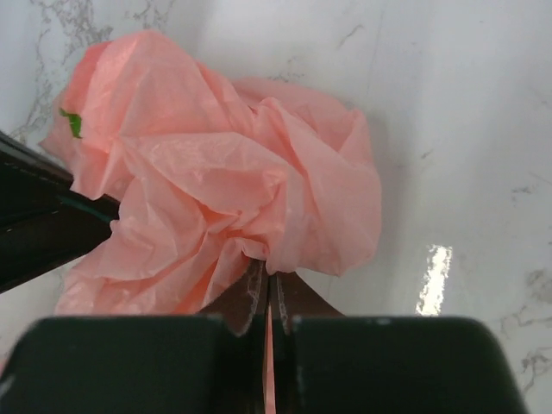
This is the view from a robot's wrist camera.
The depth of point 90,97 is 4.7 inches.
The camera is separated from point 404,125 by 5.6 inches.
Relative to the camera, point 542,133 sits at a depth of 5.0 inches.
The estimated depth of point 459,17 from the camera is 5.3 inches.
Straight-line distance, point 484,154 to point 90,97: 5.9 inches.
